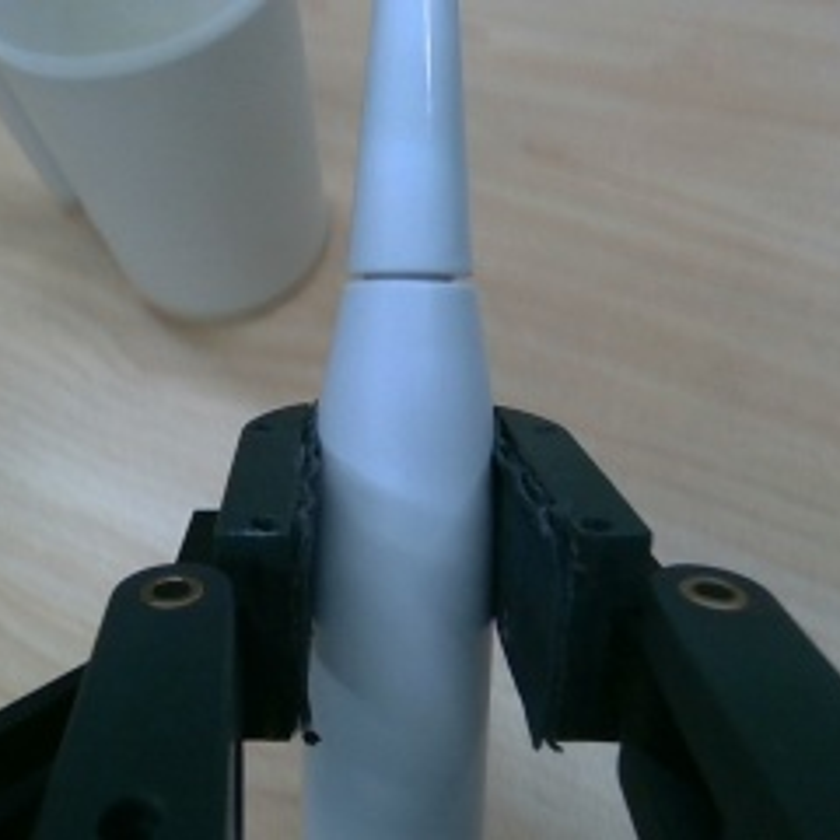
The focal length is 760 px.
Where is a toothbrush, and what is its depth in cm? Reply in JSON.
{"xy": [400, 663], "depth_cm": 9.0}
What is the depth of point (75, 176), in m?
0.199
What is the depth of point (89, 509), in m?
0.218
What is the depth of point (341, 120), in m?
0.283
